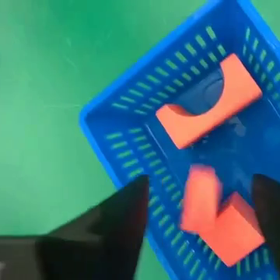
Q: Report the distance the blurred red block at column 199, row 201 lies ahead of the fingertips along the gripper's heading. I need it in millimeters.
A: 30 millimeters
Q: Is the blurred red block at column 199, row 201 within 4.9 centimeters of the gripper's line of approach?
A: yes
